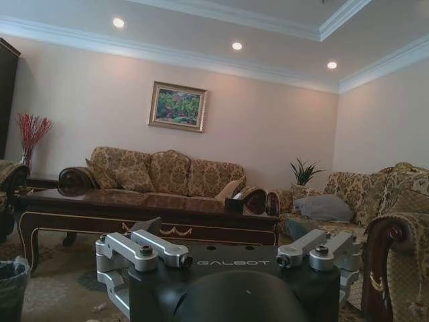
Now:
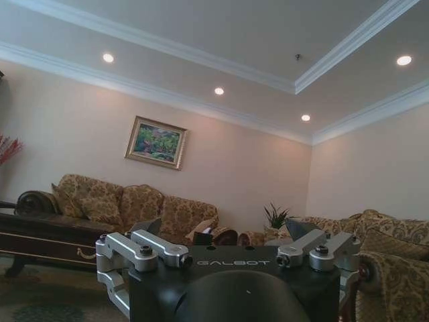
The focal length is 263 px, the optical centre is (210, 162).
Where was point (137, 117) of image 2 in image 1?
[155, 82]
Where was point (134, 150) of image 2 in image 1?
[156, 117]
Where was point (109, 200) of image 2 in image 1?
[140, 169]
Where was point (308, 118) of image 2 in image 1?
[334, 65]
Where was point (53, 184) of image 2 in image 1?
[86, 159]
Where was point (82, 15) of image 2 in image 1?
out of view
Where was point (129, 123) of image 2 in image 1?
[148, 90]
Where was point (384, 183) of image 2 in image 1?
[419, 132]
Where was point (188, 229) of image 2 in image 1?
[216, 189]
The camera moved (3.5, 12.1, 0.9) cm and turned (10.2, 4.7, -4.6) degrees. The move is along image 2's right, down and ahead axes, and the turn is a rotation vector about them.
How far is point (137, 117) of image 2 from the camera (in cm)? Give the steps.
Match in image 1: (155, 82)
Lens distortion: small
Corrected for the turn = (155, 82) rotated by (-10.2, -4.7, 4.6) degrees = (139, 125)
Disparity in y = 125 − 117 = 8 px, too small to triangulate
Depth by eye ≈ 382.3 cm
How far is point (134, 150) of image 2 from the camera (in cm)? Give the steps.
Match in image 1: (156, 117)
Lens distortion: small
Corrected for the turn = (156, 117) rotated by (-10.2, -4.7, 4.6) degrees = (136, 159)
Disparity in y = 159 − 150 = 9 px, too small to triangulate
Depth by eye ≈ 373.7 cm
